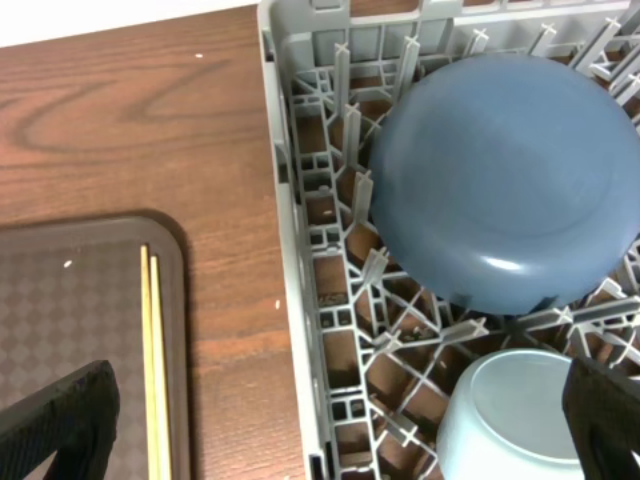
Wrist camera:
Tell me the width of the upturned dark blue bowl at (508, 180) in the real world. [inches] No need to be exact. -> About 7 in across.
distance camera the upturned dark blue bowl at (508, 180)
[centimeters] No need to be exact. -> About 28 cm.
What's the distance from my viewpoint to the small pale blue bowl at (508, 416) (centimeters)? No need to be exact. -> About 23 cm from the camera.
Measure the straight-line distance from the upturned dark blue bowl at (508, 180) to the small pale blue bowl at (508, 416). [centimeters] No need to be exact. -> I'd say 14 cm.
